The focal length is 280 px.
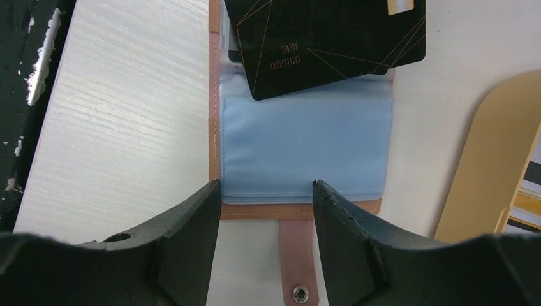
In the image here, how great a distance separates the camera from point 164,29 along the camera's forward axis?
13.7 cm

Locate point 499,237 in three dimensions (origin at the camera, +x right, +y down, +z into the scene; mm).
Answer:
(28, 10, 34)

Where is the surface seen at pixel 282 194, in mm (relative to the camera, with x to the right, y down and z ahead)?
(8, 22, 153)

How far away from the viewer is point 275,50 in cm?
12.9

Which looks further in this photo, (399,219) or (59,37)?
(399,219)

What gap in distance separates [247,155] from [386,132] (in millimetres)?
79

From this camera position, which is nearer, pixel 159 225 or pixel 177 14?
pixel 159 225

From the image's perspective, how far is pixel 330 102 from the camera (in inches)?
5.77

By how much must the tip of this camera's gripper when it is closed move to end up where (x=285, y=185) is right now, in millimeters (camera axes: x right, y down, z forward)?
(11, 1, 2)

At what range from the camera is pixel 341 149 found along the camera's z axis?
15.2 centimetres

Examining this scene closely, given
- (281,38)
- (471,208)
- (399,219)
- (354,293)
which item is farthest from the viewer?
(399,219)

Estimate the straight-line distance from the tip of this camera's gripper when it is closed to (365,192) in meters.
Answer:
0.058

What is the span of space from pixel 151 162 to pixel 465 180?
0.601ft

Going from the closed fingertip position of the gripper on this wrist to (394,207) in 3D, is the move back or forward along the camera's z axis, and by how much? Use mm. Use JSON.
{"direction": "forward", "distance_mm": 28}

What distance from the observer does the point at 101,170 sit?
0.144 m

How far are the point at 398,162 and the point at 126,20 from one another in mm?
170

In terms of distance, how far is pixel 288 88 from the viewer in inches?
5.44

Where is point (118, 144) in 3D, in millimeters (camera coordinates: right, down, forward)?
(-78, -5, 143)

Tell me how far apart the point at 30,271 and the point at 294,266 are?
0.147 meters

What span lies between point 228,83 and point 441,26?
12.9 cm

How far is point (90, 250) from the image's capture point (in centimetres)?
4.2

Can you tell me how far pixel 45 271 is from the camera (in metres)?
0.037

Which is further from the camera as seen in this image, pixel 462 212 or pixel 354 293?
pixel 462 212

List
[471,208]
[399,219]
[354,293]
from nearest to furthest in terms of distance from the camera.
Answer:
[354,293], [471,208], [399,219]

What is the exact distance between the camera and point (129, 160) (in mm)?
145

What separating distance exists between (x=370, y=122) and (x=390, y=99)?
0.018 metres

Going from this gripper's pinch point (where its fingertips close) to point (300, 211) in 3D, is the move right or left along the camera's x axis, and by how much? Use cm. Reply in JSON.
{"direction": "right", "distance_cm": 2.0}
